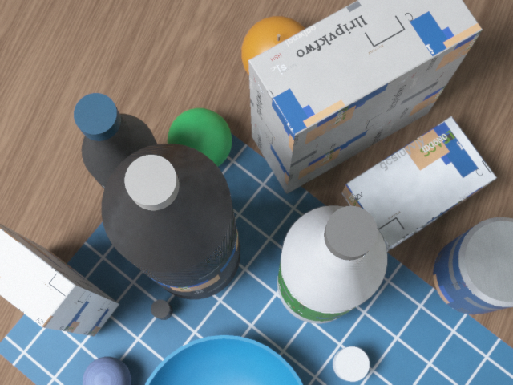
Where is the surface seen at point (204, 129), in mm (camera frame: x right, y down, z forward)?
(-47, -57, 733)

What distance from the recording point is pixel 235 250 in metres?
0.66

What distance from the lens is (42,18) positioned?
82.2cm

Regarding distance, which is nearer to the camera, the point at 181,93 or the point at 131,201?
the point at 131,201

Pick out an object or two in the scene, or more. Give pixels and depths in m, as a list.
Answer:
- cap (161,310): 0.731 m

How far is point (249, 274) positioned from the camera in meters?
0.77

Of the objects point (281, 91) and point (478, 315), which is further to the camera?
point (478, 315)

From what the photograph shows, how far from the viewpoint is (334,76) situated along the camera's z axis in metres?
0.59

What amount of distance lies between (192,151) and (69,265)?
28.1 centimetres

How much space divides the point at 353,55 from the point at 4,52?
0.40 metres

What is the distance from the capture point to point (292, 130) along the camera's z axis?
0.58 metres

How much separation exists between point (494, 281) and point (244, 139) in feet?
0.91

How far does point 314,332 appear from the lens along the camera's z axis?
75.3 centimetres

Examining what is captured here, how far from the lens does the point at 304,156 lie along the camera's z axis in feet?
2.19

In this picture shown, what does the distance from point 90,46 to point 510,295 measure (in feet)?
1.54

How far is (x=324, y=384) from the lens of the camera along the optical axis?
2.439 ft

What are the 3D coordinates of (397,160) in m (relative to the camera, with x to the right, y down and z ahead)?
(0.130, -0.030, 0.745)

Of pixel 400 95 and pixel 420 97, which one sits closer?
pixel 400 95
